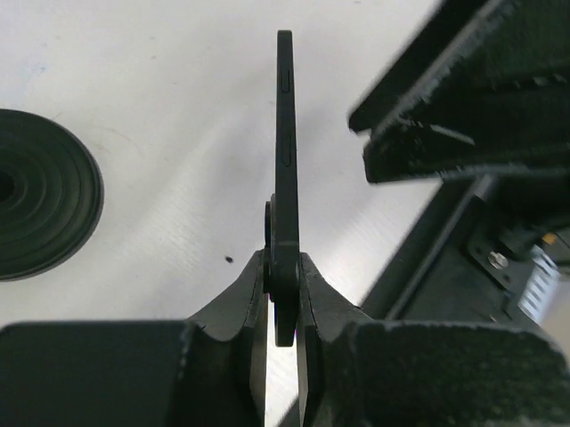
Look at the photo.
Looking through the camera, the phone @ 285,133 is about 5.5 in away.
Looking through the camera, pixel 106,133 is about 10.0 in away.
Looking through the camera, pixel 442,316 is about 12.3 in away.
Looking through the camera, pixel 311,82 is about 12.4 in away.
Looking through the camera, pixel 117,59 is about 10.5 in away.
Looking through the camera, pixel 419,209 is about 13.0 in away.
